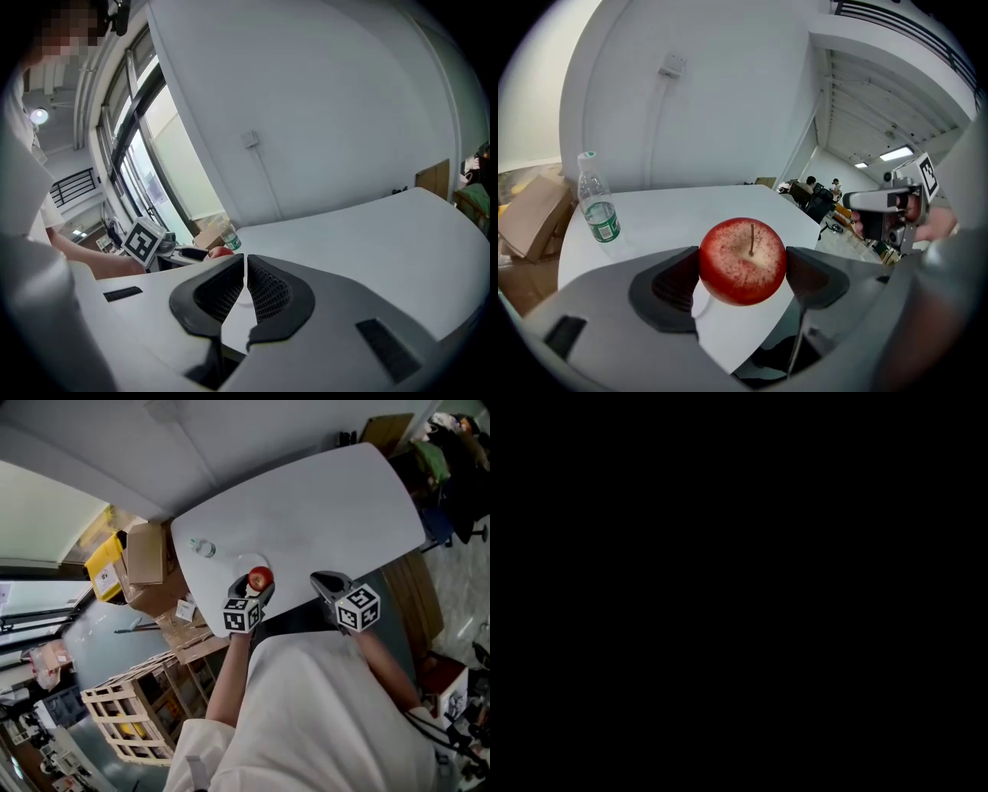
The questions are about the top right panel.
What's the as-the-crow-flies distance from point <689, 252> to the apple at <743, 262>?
Around 3.7 cm.
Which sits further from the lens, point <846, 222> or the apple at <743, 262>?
Point <846, 222>.
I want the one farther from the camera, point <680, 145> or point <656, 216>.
Point <680, 145>.
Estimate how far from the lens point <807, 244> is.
Around 48.9 cm.
